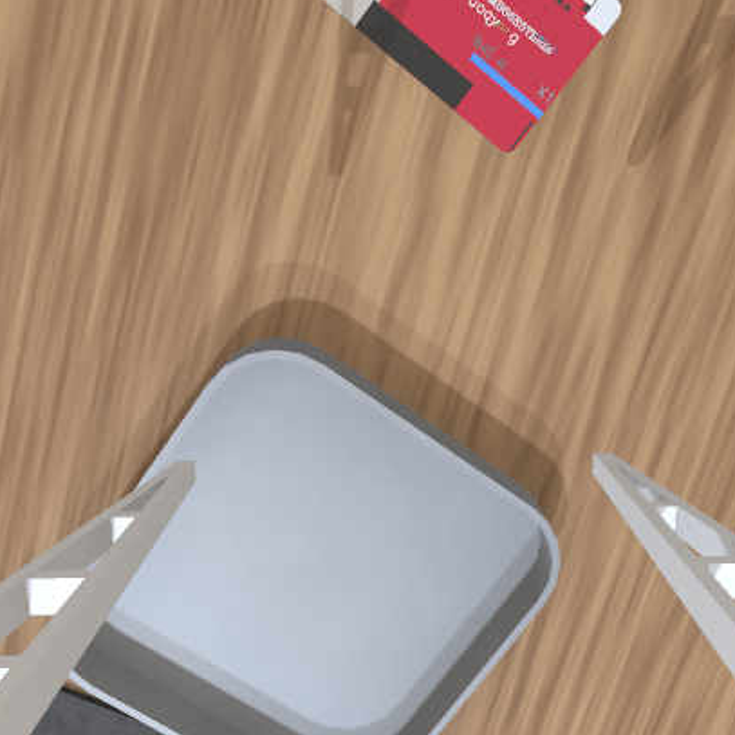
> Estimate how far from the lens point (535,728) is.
About 286 mm.
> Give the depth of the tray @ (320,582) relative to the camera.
It's roughly 269 mm from the lens.
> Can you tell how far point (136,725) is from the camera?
280 mm or so.
